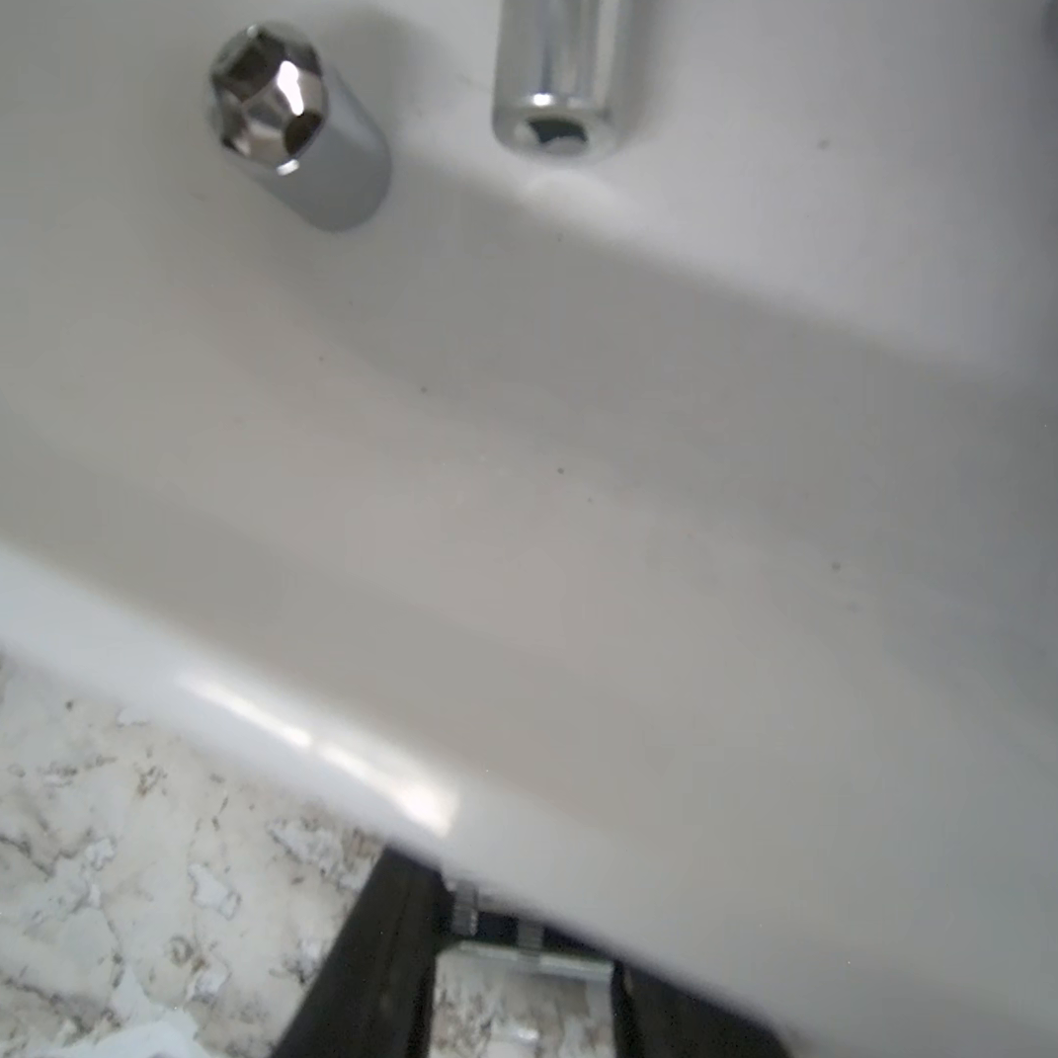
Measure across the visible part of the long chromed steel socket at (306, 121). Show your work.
Real size ≈ 1.6 cm
Endpoints: (250, 174), (346, 85)
Size in pixels = √((346 − 250)² + (174 − 85)²) = 131 px
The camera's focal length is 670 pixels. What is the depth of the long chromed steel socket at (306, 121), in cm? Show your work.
Depth = focal length × real size ÷ size in pixels = 670 × 1.6 ÷ 131 = 8.2 cm
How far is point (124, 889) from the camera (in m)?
0.113
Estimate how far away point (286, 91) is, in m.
0.079
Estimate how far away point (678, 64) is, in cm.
8.9
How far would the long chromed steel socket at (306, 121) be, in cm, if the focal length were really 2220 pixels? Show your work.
Depth = focal length × real size ÷ size in pixels = 2220 × 1.6 ÷ 131 = 27.1 cm
